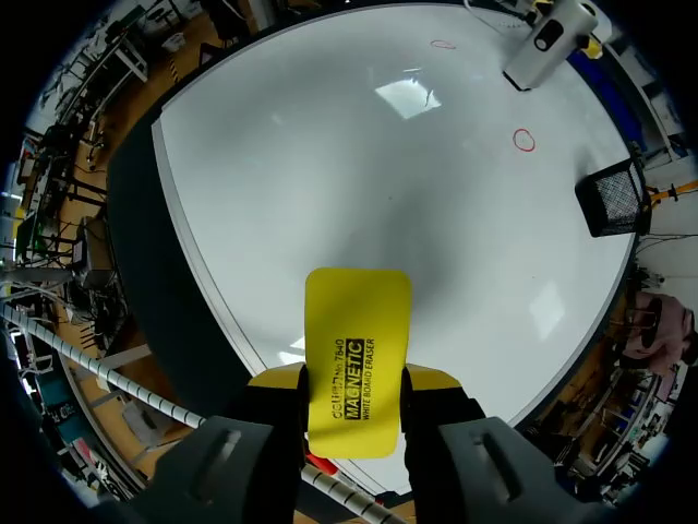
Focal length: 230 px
**Find the depth of point column 223, row 231.
1. 4.1 in 2. 6.8 in**
2. 6.8 in

**Point column 454, row 384 — depth?
1. 3.1 in 2. 2.0 in 3. 1.2 in**
1. 3.1 in

**How far apart, point to point, are point column 506, row 149 and point column 289, row 90?
1. 2.1 in 2. 4.4 in 3. 9.1 in 4. 18.9 in**
3. 9.1 in

**How far into the scene is point column 467, row 258, counting from the camera?
1. 6.8 in 2. 3.1 in**
1. 6.8 in

**If I'm looking through this camera, how far away is point column 469, row 285?
1. 4.2 in 2. 6.8 in 3. 2.5 in**
2. 6.8 in

**How far off is point column 255, row 164 from whoever took this picture?
1. 9.7 in 2. 6.9 in**
2. 6.9 in

